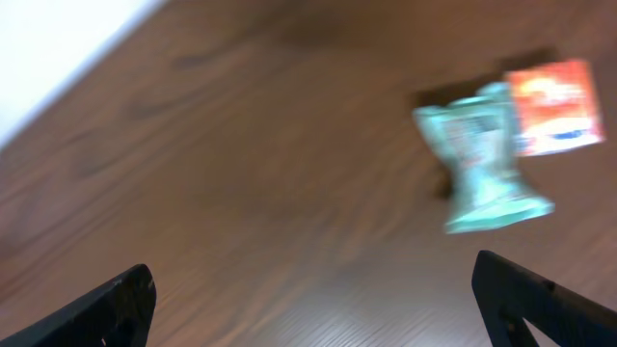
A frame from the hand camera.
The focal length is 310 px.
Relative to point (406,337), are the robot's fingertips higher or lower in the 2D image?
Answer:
The robot's fingertips are higher in the 2D image.
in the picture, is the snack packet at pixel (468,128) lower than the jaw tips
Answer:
No.
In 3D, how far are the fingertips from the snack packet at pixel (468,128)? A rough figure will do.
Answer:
Distance is 238 millimetres.
